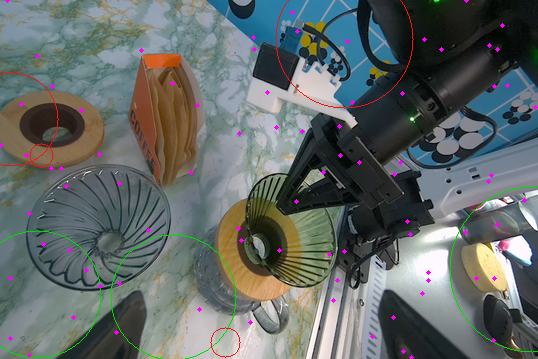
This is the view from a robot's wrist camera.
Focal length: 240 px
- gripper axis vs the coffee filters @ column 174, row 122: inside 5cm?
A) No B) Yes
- A
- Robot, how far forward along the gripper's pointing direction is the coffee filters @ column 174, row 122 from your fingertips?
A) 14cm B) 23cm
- B
